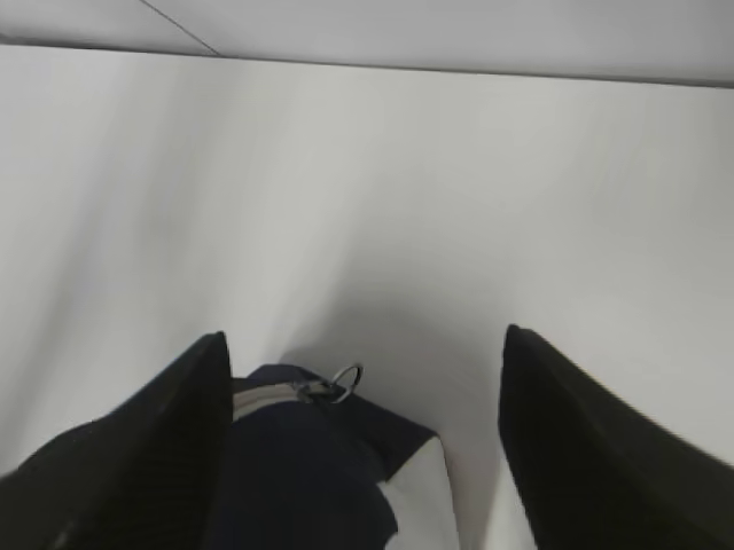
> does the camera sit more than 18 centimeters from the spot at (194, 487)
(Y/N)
N
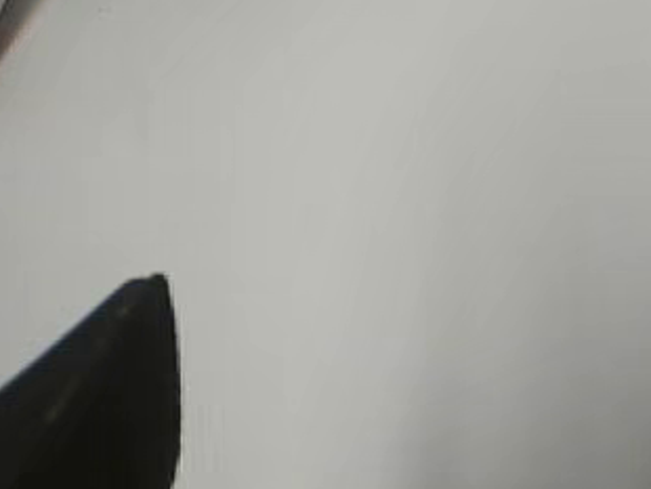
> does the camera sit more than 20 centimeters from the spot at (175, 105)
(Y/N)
Y
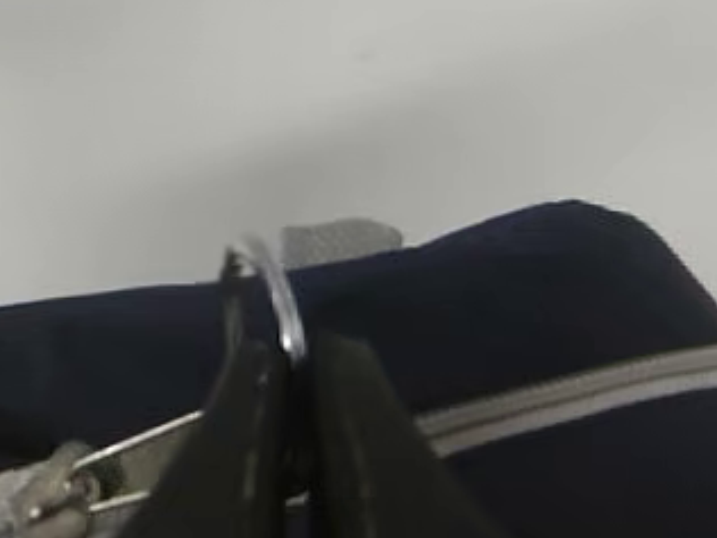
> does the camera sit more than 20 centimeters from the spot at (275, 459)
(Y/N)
N
